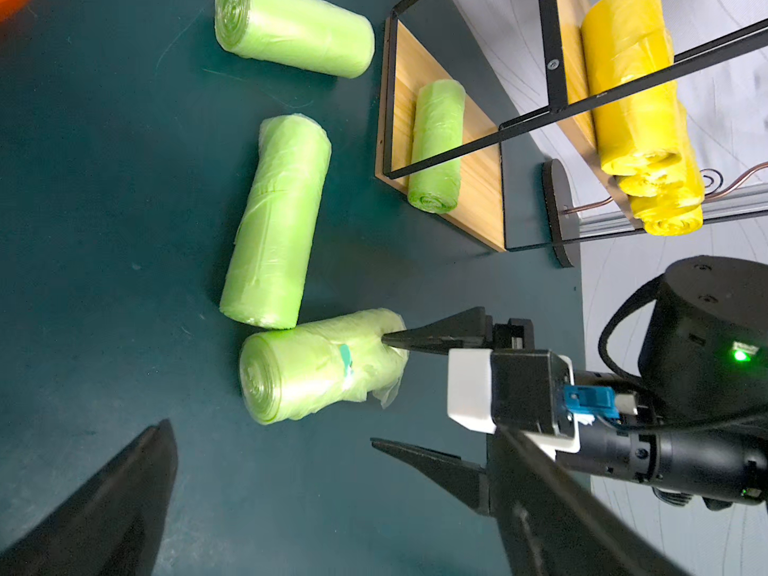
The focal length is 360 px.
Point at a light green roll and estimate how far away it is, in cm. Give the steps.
Location: (263, 291)
Endpoints: (255, 325), (302, 115)
Size in pixels = √((302 - 255)² + (325 - 115)²) = 215 px
Physical size ≈ 14.2 cm
Distance from the camera = focal length × physical size / size in pixels = 360 × 14.2 / 215 = 23.8 cm
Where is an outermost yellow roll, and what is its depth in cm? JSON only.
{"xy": [624, 34], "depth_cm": 27.1}
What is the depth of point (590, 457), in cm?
19.5
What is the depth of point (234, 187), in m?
0.261
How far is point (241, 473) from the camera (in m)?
0.232
